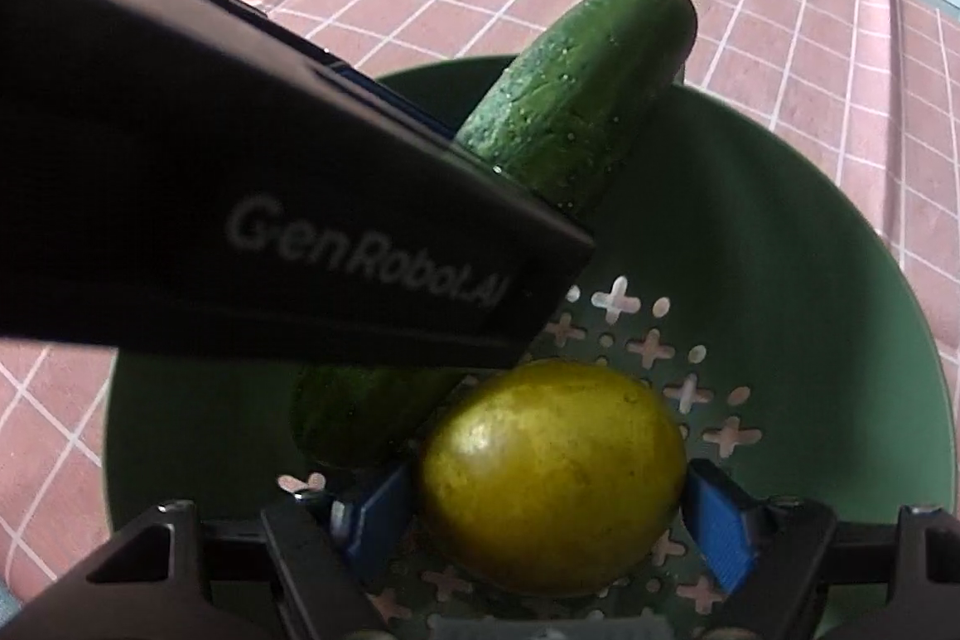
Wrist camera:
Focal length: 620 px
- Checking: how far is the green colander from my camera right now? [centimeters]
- About 16.1 cm.
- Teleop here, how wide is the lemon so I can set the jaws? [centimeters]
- I'd say 5.4 cm.
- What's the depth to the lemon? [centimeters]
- It's 11.1 cm away.
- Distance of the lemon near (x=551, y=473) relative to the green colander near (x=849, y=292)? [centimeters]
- I'd say 10.4 cm.
